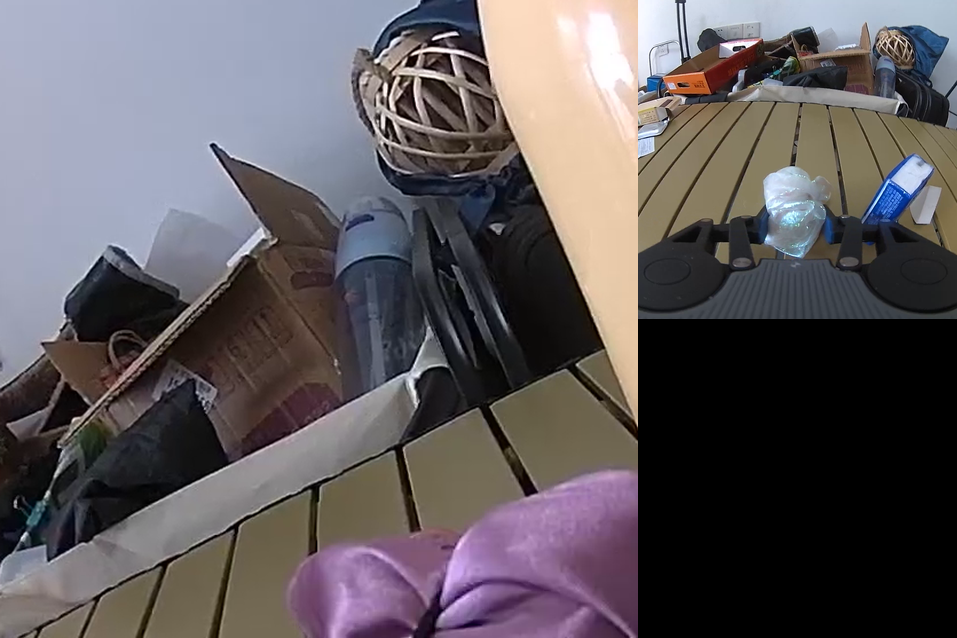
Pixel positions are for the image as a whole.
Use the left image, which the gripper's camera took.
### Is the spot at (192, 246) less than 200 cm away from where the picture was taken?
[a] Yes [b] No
a

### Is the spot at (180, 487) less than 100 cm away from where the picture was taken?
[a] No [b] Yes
b

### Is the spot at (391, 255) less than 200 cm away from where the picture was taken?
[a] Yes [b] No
a

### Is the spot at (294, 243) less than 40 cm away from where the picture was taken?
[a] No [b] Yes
a

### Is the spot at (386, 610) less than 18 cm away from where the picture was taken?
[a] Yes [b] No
a

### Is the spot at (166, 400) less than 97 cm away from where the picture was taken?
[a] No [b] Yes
b

